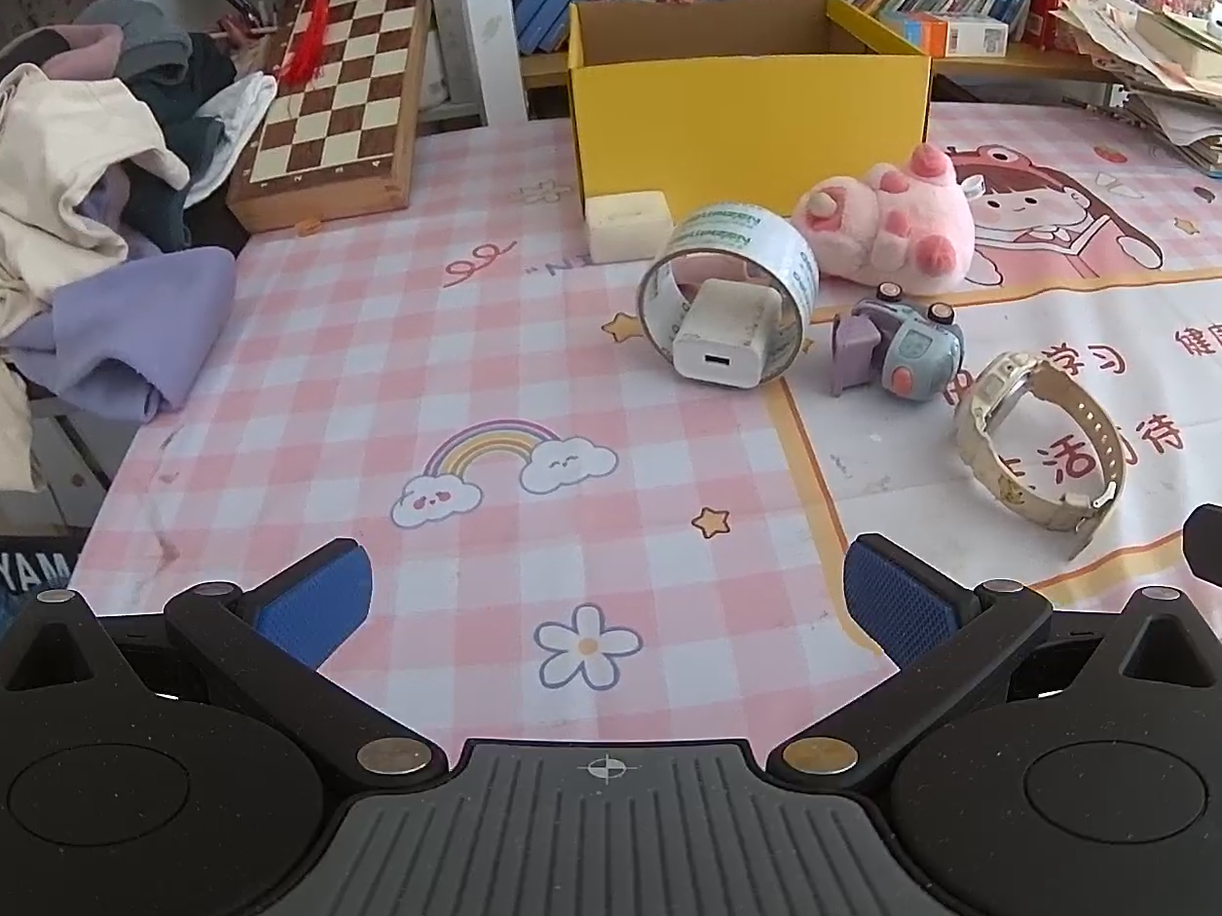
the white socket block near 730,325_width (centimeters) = 4
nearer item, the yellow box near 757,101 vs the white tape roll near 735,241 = white tape roll
